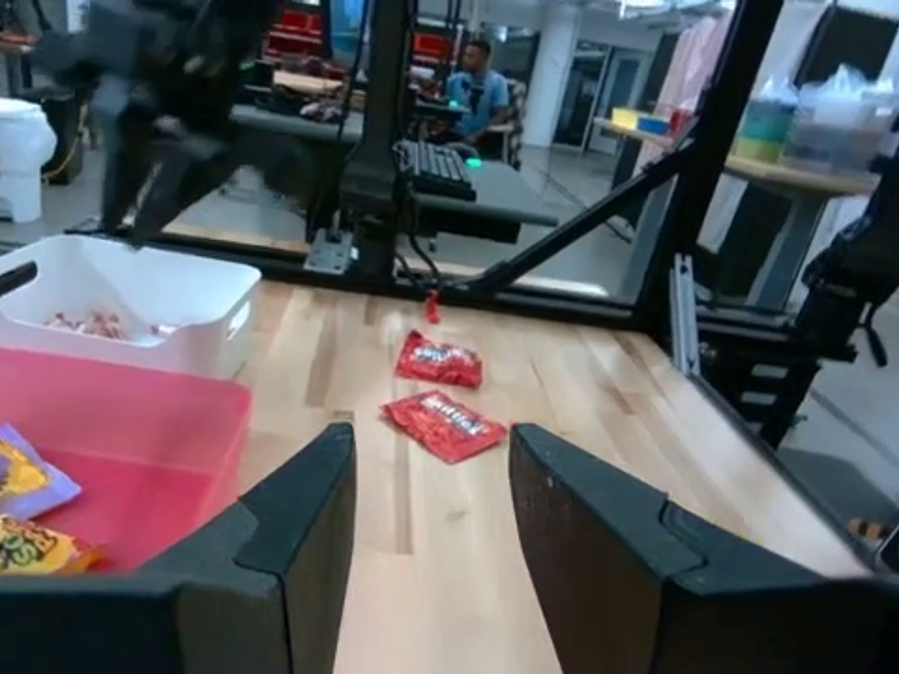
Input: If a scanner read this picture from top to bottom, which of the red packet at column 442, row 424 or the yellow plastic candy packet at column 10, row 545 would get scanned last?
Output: the yellow plastic candy packet
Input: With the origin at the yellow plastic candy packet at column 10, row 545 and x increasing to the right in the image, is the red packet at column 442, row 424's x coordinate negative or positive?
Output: positive
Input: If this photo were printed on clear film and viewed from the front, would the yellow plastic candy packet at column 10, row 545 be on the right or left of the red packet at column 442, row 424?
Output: left
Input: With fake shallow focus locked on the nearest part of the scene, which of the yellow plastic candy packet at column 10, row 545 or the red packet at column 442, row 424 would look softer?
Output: the red packet
